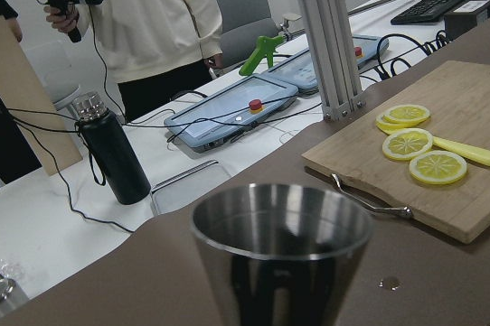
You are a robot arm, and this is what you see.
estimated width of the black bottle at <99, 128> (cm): 6.7
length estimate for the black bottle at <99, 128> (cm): 23.0
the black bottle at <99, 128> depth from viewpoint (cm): 75.5
